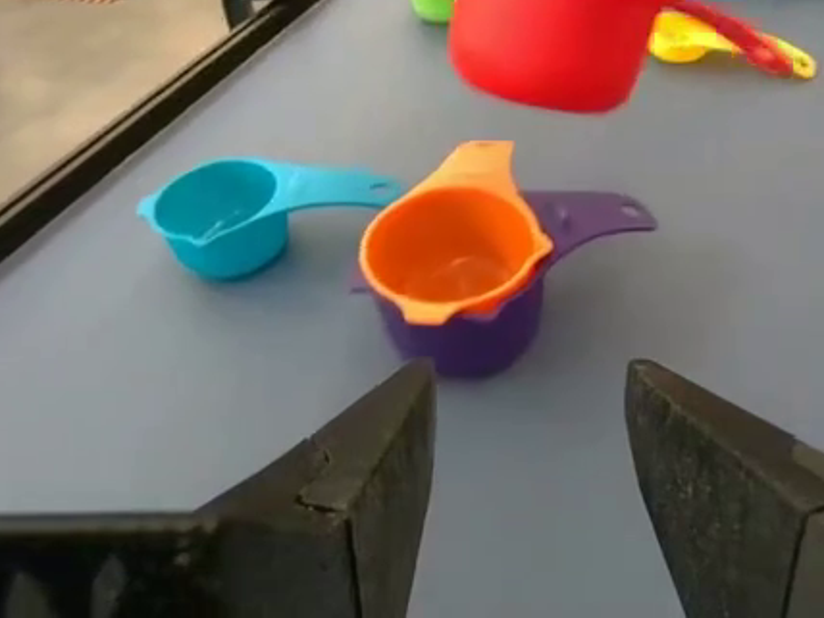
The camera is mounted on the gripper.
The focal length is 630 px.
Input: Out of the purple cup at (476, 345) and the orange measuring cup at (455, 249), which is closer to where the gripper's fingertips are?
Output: the purple cup
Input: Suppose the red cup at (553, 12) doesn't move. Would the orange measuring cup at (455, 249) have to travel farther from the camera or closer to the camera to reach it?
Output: closer
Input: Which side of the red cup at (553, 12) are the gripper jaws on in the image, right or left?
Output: left
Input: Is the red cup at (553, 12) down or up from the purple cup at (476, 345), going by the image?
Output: up
